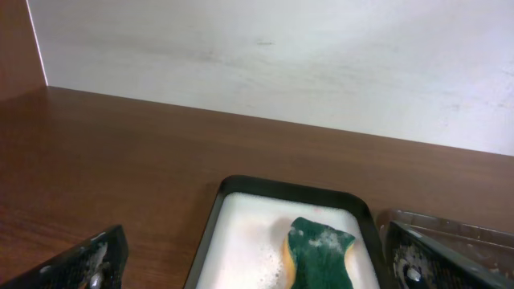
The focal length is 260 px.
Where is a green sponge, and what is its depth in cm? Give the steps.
Location: (316, 244)
Edges: (283, 253), (345, 253)
Size in pixels = 345 - 283 = 62 px
True size: about 6.3 cm
Distance = focal length * true size / size in pixels = 260 * 6.3 / 62 = 26.4 cm
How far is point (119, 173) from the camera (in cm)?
37.9
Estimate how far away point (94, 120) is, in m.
0.51
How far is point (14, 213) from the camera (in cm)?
29.7
